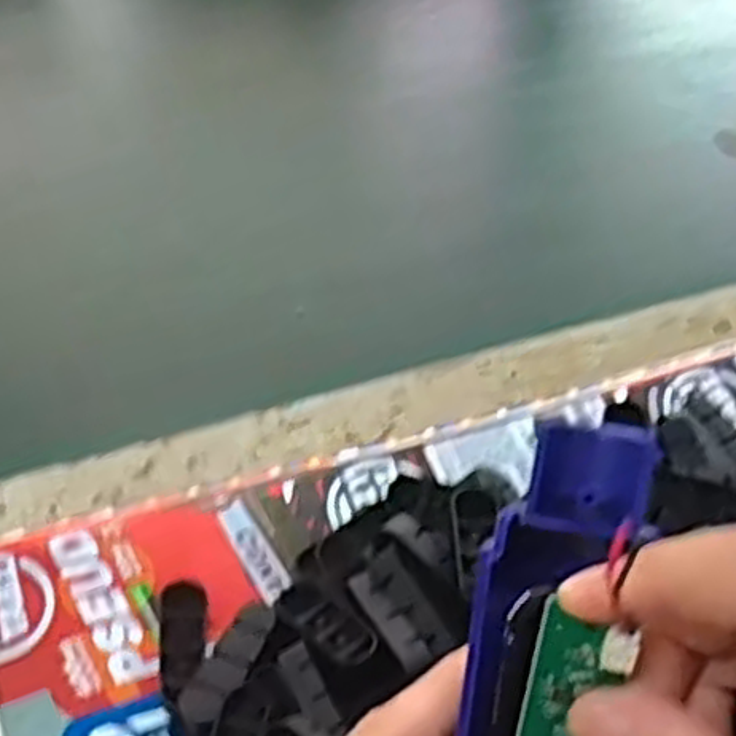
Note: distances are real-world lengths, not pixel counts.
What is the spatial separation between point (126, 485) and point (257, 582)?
79mm

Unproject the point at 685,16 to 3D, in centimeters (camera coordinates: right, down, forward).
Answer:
(20.8, -22.7, 72.7)

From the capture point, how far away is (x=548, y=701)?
0.217 meters

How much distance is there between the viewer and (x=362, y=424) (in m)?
0.457

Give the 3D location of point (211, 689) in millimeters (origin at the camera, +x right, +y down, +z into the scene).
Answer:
(-50, 103, 340)

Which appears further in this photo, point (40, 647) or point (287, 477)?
point (287, 477)

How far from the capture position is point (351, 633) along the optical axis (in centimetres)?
34.6

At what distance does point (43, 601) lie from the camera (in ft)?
1.250

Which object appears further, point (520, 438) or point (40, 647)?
point (520, 438)

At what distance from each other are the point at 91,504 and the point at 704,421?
0.245 meters

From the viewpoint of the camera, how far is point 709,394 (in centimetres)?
45.1

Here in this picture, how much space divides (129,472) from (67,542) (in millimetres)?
53

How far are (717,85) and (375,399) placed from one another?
33.1cm

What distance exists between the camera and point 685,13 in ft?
2.385

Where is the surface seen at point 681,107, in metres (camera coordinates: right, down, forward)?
(0.189, -0.156, 0.668)

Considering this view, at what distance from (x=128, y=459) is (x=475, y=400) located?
14.7 centimetres

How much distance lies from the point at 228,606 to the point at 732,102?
16.97 inches

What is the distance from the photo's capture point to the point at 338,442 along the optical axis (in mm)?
451

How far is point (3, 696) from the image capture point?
35.9 centimetres

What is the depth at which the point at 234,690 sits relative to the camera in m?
0.337
